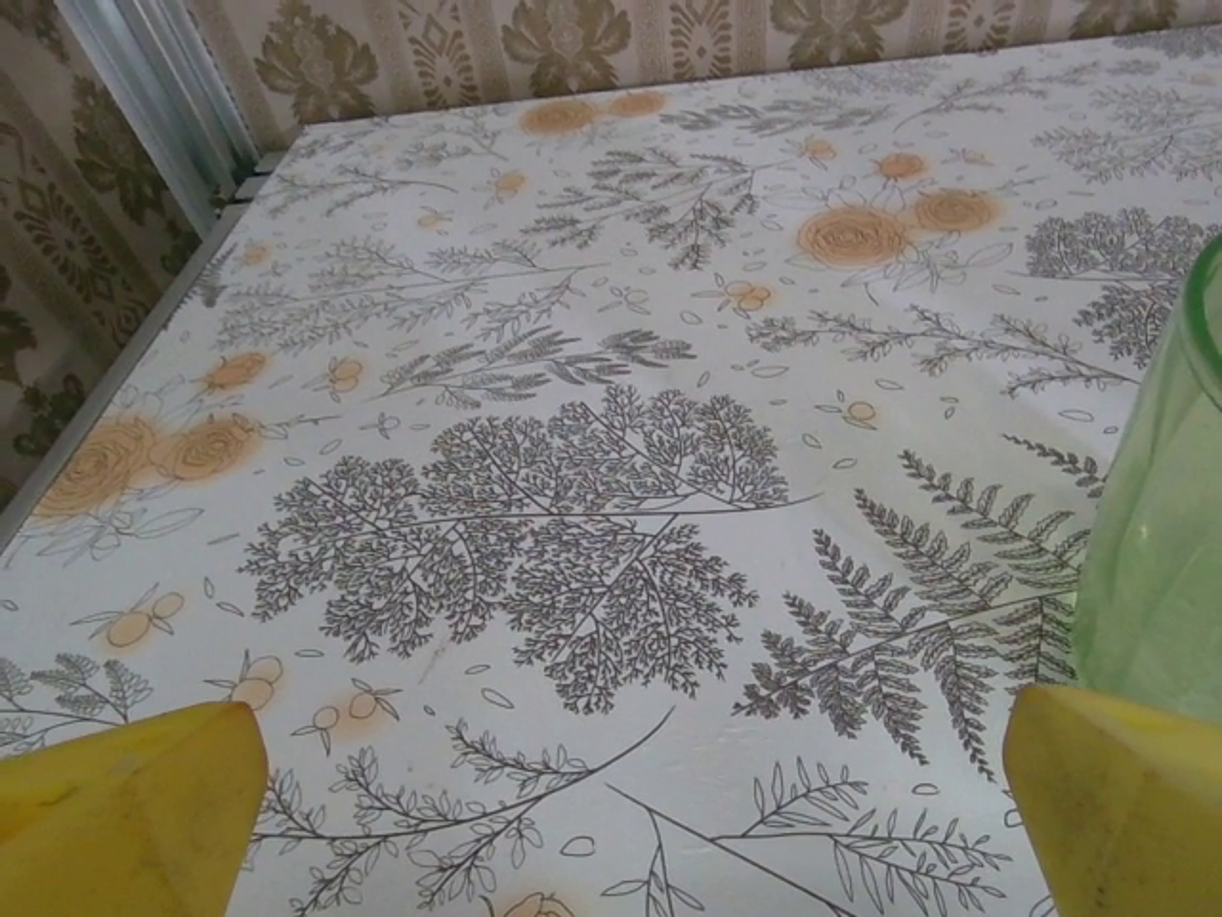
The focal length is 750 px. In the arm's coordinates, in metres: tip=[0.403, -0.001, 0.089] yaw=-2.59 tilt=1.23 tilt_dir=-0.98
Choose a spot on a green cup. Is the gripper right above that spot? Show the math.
Green cup: pixel (1148, 619)
Where the gripper would land: (674, 890)
Offset right in the image ≈ 0.087 m
Offset up in the image ≈ 0.029 m
Image right, in the arm's axes = (cos(yaw), sin(yaw)) = (cos(-2.59), sin(-2.59)) = (-0.852, -0.524)
Image up, in the arm's axes = (-sin(yaw), cos(yaw)) = (0.524, -0.852)
Move = offset right · image right + offset up · image up = 0.087 · (-0.852, -0.524) + 0.029 · (0.524, -0.852) = (-0.059, -0.070) m
New position = tip + move = (0.403, -0.001) + (-0.059, -0.070) = (0.344, -0.071) m
Distance to move = √((-0.059)² + (-0.070)²) = 0.092 m
Lined up (within 0.02 m)? 0.092 ≥ 0.02, so no
